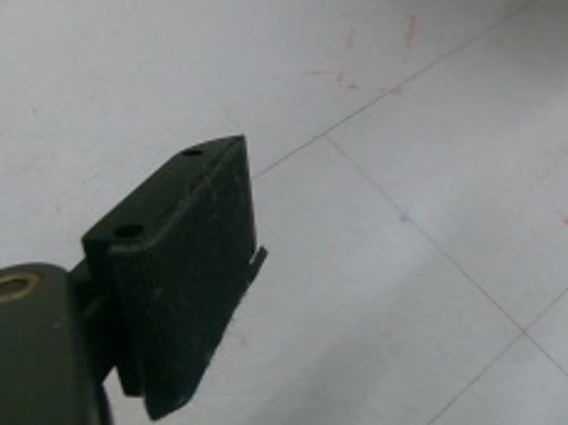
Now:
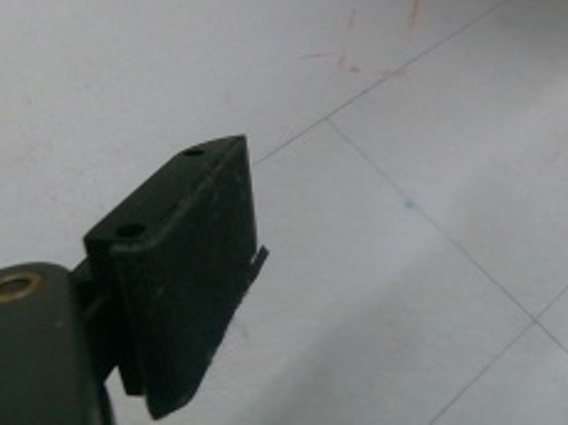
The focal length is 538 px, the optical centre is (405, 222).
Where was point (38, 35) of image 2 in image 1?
[44, 48]
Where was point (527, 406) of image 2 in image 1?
[515, 415]
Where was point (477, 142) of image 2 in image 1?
[471, 159]
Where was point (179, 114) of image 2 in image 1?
[181, 127]
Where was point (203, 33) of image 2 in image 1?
[206, 48]
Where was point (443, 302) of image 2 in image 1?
[435, 313]
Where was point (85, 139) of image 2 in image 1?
[89, 150]
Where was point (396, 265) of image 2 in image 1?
[390, 277]
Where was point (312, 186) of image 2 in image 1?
[310, 199]
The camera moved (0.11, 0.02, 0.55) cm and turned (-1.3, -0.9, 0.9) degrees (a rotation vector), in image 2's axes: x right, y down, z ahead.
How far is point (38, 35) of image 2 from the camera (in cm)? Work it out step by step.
Match in image 1: (44, 48)
Lens distortion: small
Without the rotation = (44, 48) rotated by (1.3, 0.9, -0.9) degrees = (51, 42)
Disparity in x = 51 - 38 = 13 px
Pixels from centre = 51 - 405 = -354 px
Depth = (focal length * move right - pixels from centre * move ahead) / disparity = (538 * 0.11 - (-354) * 0.55) / 13 = (59.18 - (-194.7)) / 13 = 253.88 / 13 = 19.5 cm
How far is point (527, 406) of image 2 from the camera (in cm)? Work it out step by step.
Match in image 1: (515, 415)
Lens distortion: small
Without the rotation = (515, 415) rotated by (1.3, 0.9, -0.9) degrees = (526, 400)
Disparity in y = 400 - 406 = -6 px, too small to triangulate
Depth by eye ~ 13.8 cm
